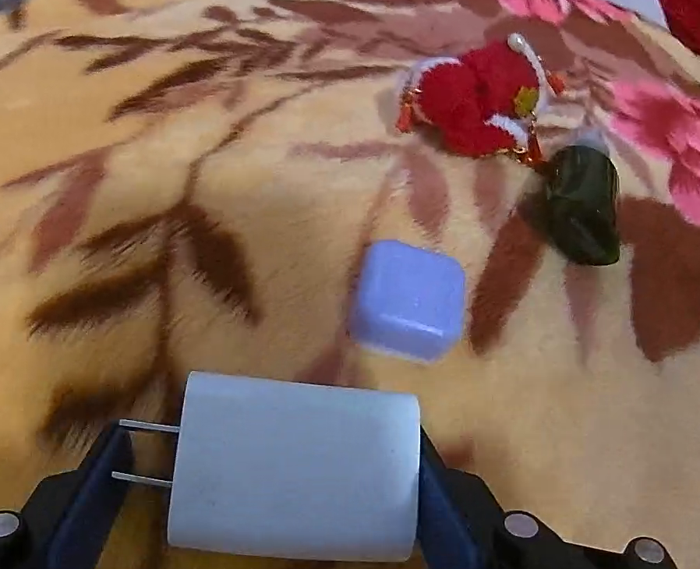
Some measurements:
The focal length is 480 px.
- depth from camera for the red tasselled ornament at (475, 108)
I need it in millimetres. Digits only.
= 184
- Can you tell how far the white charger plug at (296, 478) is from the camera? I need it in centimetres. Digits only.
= 9
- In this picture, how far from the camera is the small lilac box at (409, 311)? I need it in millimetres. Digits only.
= 133
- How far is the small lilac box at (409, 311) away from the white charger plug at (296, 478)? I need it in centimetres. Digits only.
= 6
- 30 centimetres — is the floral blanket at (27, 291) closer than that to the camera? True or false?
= true
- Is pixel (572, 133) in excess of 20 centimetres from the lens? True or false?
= true
